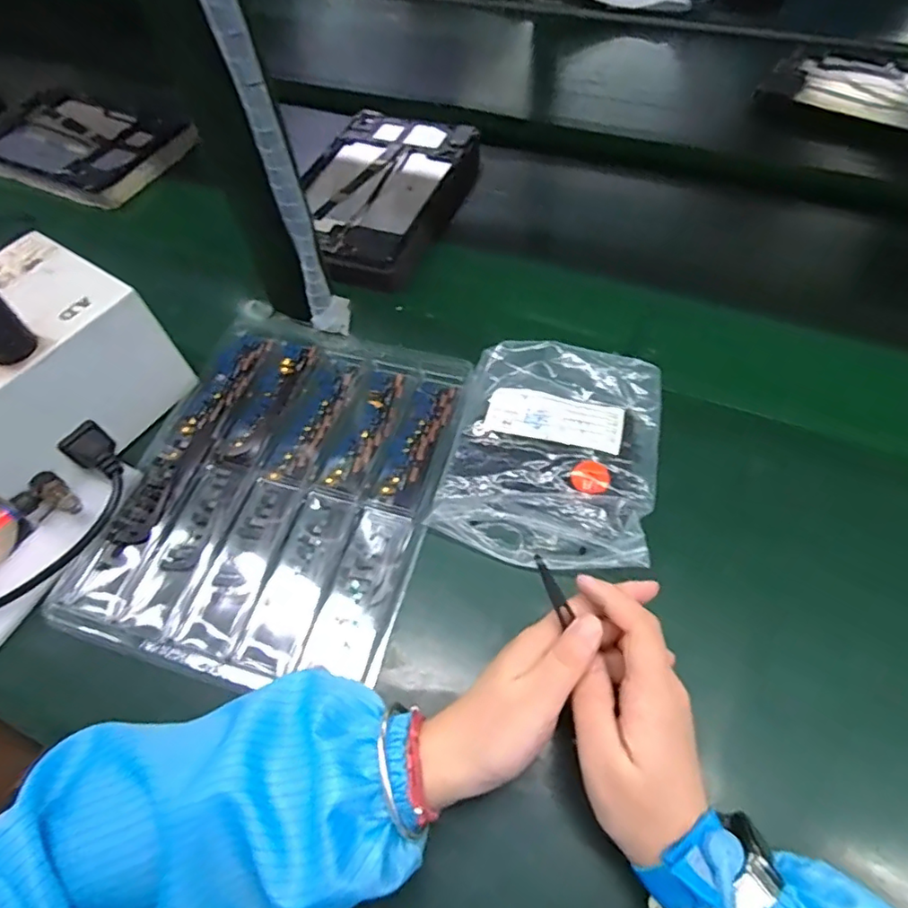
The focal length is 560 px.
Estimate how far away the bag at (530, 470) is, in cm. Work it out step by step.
Opposite edges: (435, 493), (656, 491)
Real size ≈ 15.8 cm
Apparent size = √((656 − 435)² + (493 − 491)²) = 221 px
Depth = focal length × real size / apparent size = 560 × 15.8 / 221 = 40.0 cm
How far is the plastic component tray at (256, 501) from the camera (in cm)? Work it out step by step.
Opposite edges: (309, 327), (197, 675)
Real size ≈ 26.8 cm
Apparent size = √((309 − 197)² + (675 − 327)²) = 366 px
Depth = focal length × real size / apparent size = 560 × 26.8 / 366 = 41.0 cm
